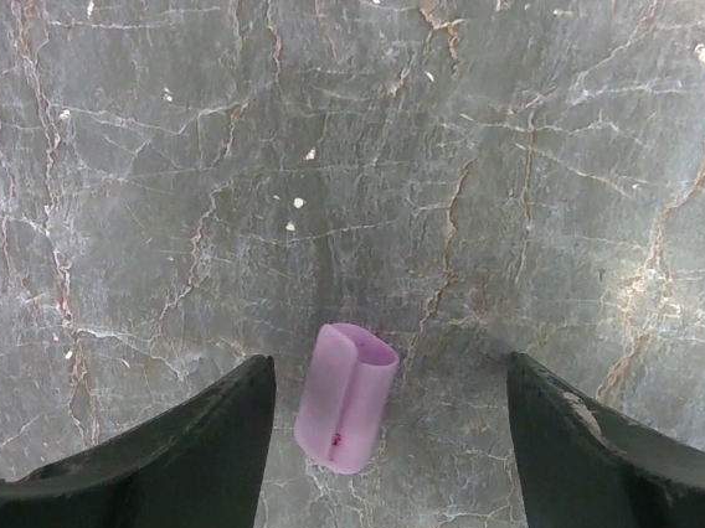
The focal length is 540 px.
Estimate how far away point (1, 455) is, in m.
0.206
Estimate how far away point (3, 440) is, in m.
0.203
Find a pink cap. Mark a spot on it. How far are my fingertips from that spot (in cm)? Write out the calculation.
Where the fingertips would meet: pixel (389, 366), depth ≈ 14.9 cm
Pink cap: pixel (354, 358), depth ≈ 13.4 cm
Forward = object depth - fingertip depth = 13.4 - 14.9 = -1.5 cm
Right of the fingertips ≈ -0.9 cm
Down from the fingertips ≈ -0.4 cm
Total distance = √(forward² + right² + down²) = √((-1.5)² + (-0.9)² + (-0.4)²) = 1.8 cm
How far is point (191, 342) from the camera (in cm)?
17.0
